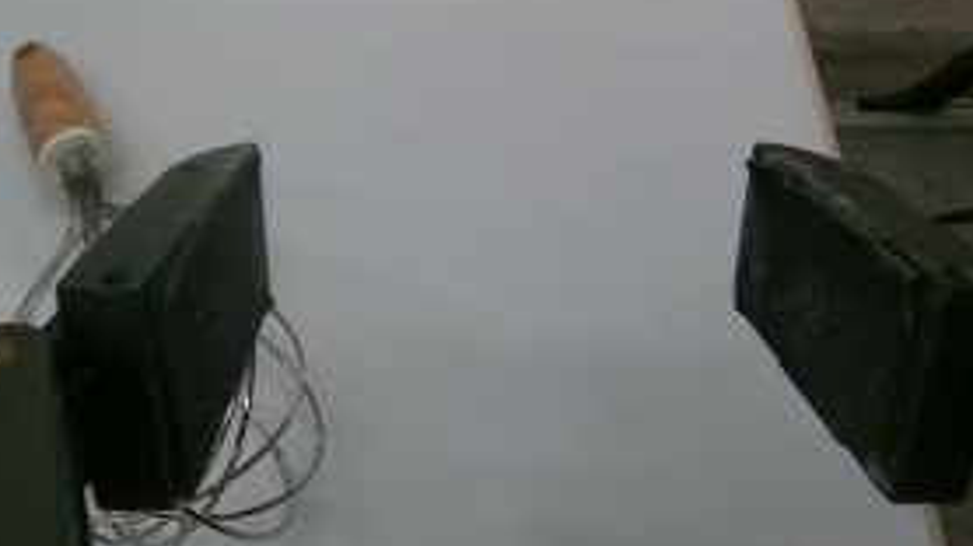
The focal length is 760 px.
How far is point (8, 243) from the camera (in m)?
0.23
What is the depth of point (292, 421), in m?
0.16
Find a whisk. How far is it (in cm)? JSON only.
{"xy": [236, 509], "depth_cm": 14.5}
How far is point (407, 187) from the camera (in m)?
0.22
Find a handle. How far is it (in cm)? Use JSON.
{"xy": [57, 120], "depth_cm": 23.5}
